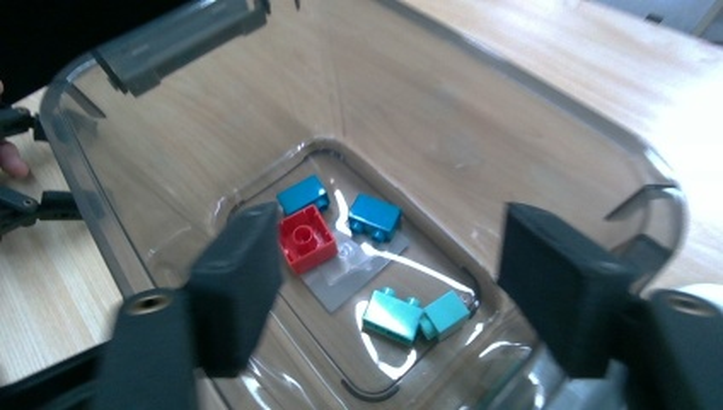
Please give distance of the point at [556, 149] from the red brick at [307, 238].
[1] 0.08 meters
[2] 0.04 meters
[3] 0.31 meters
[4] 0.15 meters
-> 4
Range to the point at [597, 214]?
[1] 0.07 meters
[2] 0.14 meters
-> 2
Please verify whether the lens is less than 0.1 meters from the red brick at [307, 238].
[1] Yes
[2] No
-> 2
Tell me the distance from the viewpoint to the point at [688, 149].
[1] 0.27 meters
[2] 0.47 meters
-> 1
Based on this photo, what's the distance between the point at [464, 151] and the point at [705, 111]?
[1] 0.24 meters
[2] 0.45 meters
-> 1
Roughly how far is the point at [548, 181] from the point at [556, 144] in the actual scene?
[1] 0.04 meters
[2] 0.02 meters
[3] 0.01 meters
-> 2
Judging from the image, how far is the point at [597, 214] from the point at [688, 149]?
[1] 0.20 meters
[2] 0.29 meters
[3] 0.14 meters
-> 1
